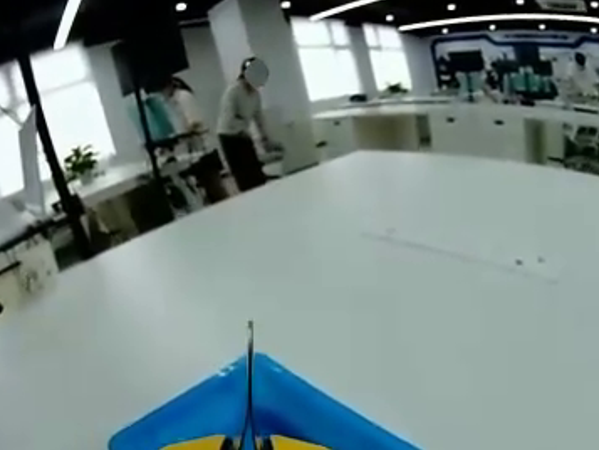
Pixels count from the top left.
Operator: Quick check: how far is the spot at pixel x=279, y=410 from the spot at pixel x=153, y=434 (cm)? Digits only.
Robot: 8.7
Operator: Is the spot at pixel x=526, y=434 in excess of 40 cm from the lens?
Robot: No
Operator: The spot at pixel x=341, y=2 or the spot at pixel x=195, y=422, farther from camera?
Robot: spot at pixel x=341, y=2
Operator: Which of the spot at pixel x=106, y=143 and the spot at pixel x=29, y=235 is at the front, depth-wise?
Robot: spot at pixel x=29, y=235
Operator: Distance of the spot at pixel x=153, y=434 from the lens (cm)? Digits only.
Robot: 17.9
Operator: How far is the spot at pixel x=279, y=410 from me, looking through this camera (cm)? Digits only.
Robot: 22.0
Operator: how far away is the spot at pixel x=106, y=143 from the spot at pixel x=195, y=422
Use cm. Digits only.
Robot: 433.9
